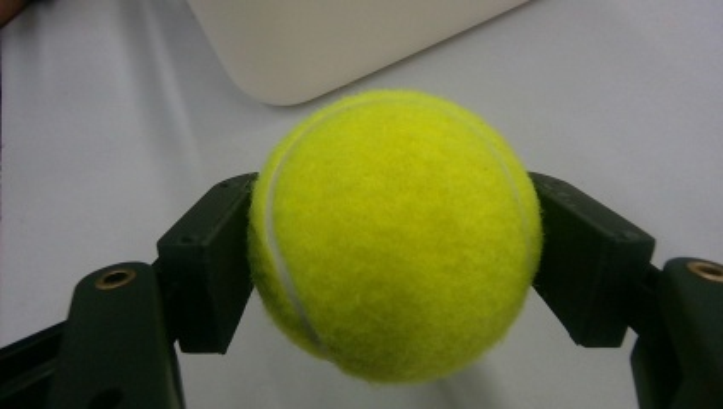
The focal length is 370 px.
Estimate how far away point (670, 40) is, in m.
0.212
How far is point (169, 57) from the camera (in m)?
0.242
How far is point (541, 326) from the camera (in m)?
0.144
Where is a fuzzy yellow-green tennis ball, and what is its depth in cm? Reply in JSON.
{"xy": [394, 230], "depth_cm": 7.1}
